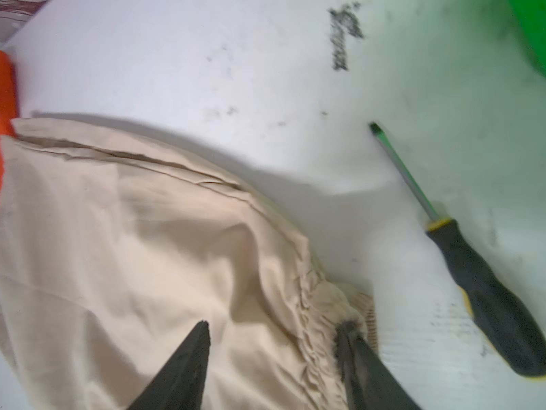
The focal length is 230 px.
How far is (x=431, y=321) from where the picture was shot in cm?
15.1

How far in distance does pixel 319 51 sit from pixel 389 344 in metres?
0.21

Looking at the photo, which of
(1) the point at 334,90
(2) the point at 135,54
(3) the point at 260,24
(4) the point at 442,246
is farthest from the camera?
(2) the point at 135,54

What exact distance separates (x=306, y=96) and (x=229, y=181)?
9.1 cm

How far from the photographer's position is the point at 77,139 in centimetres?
28.2

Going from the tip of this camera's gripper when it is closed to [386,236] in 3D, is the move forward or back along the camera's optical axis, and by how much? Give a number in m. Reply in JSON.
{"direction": "forward", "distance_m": 0.066}

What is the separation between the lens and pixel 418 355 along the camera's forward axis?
6.09 inches

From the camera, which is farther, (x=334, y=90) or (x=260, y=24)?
(x=260, y=24)

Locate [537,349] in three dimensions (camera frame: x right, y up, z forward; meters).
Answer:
(0.130, -0.066, 0.113)

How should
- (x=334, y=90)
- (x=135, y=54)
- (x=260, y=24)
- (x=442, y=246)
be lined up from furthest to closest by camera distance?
(x=135, y=54) > (x=260, y=24) > (x=334, y=90) > (x=442, y=246)

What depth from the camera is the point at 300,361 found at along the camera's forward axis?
0.502ft

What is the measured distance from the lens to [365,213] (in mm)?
166

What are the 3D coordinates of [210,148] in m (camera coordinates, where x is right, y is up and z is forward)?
(-0.060, 0.050, 0.219)

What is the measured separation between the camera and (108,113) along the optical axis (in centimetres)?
27.8

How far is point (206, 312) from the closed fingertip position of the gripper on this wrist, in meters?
0.12

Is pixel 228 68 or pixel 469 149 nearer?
pixel 469 149

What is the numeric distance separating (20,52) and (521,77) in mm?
613

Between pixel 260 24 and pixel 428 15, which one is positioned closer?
pixel 428 15

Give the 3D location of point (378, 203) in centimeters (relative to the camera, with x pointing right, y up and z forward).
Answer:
(7.5, 0.1, 16.3)

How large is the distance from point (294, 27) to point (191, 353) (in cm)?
21.7

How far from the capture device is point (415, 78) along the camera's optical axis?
15.3 cm

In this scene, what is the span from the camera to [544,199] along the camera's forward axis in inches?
5.06

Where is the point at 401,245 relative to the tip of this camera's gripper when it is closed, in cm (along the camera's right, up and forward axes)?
(8.9, 2.3, 6.3)

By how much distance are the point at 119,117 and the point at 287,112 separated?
0.689 ft

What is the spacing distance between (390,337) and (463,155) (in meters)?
0.12

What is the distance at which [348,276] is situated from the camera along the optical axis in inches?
6.76

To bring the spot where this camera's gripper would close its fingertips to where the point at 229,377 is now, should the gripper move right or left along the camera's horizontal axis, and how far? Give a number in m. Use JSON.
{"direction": "left", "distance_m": 0.033}
